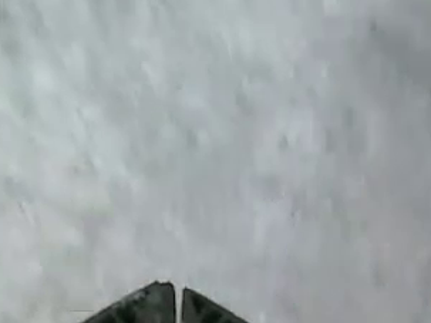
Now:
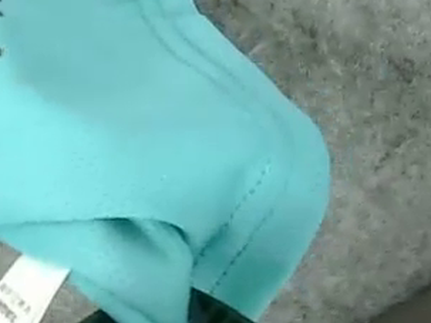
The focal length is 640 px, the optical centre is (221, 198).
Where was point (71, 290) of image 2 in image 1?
[191, 258]
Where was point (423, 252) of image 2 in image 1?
out of view
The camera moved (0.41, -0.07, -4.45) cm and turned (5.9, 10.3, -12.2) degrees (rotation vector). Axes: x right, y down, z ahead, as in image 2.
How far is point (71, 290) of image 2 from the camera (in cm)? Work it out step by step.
In image 1: (191, 258)
Lens distortion: small
With the camera's turn undone = (191, 258) rotated by (-5.9, -10.3, 12.2) degrees = (53, 307)
Parallax in x = 53 - 71 = -18 px
Pixels from centre = 53 - 221 = -168 px
Depth = (focal length * move right - pixels from centre * move ahead) / parallax = (640 * 0.41 - (-168) * (-4.45)) / (-18) = (262.4 - 747.6) / (-18) = -485.2 / (-18) = 27.0 cm
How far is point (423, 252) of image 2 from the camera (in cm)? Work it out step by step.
In image 1: out of view, so can't triangulate
Depth by eye ≈ 28.0 cm
